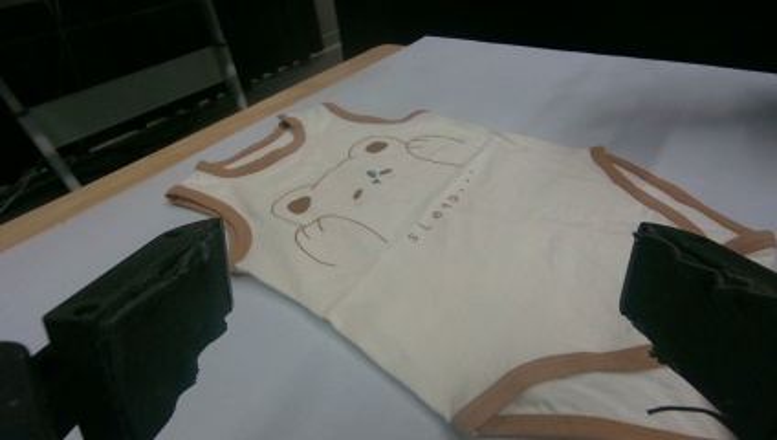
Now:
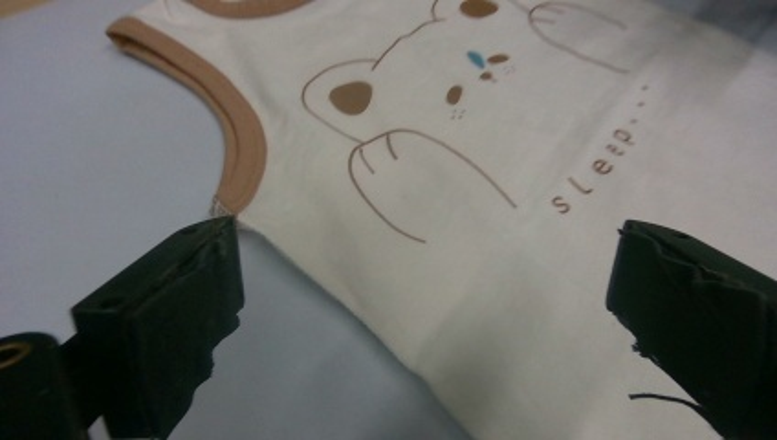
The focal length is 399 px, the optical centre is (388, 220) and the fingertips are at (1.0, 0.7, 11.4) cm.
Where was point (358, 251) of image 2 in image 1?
[298, 273]
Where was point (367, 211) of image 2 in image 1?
[304, 256]
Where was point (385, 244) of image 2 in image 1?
[313, 269]
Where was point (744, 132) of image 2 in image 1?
[525, 184]
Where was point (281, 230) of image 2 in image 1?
[258, 269]
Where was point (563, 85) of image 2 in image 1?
[422, 178]
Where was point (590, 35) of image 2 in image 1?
[442, 150]
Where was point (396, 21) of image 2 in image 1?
[327, 162]
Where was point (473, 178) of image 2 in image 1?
[364, 232]
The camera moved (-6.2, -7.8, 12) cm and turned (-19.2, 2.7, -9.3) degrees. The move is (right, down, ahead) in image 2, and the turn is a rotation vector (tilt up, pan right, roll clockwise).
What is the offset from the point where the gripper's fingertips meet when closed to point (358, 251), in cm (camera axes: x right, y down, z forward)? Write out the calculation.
Same point in image 1: (298, 273)
Lens distortion: small
Without the rotation = (298, 273) rotated by (19.2, -2.7, 9.3) degrees = (280, 121)
Shift in y = 121 − 251 = -130 px
Pixels from centre = 121 − 220 = -99 px
Depth = (focal length × move down − pixels from centre × move ahead) / shift = (399 × (-7.8) − (-99) × 12) / (-130) = (-3112.2 − (-1188)) / (-130) = -1924.2 / (-130) = 14.8 cm
Right of the camera = (x − centre x) × depth / focal length = (358 − 388) × 14.8 / 399 = -1.1 cm
Down from the camera = (y − centre y) × depth / focal length = (251 − 220) × 14.8 / 399 = 1.1 cm
From the fingertips = (right, down, depth) − fingertips = (-1.1, 1.1, 14.8) − (1.0, 0.7, 11.4) = (-2.1, 0.4, 3.4) cm
Would the fingertips close on that exact spot? no
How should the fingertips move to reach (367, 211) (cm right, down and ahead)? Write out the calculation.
Same point in image 1: (304, 256)
Lens distortion: small
Without the rotation = (304, 256) rotated by (19.2, -2.7, 9.3) degrees = (287, 104)
Shift in y = 104 − 211 = -107 px
Pixels from centre = 104 − 220 = -116 px
Depth = (focal length × move down − pixels from centre × move ahead) / shift = (399 × (-7.8) − (-116) × 12) / (-107) = (-3112.2 − (-1392)) / (-107) = -1720.2 / (-107) = 16.1 cm
Right of the camera = (x − centre x) × depth / focal length = (367 − 388) × 16.1 / 399 = -0.8 cm
Down from the camera = (y − centre y) × depth / focal length = (211 − 220) × 16.1 / 399 = -0.4 cm
From the fingertips = (right, down, depth) − fingertips = (-0.8, -0.4, 16.1) − (1.0, 0.7, 11.4) = (-1.8, -1.1, 4.7) cm
Would the fingertips close on that exact spot? no
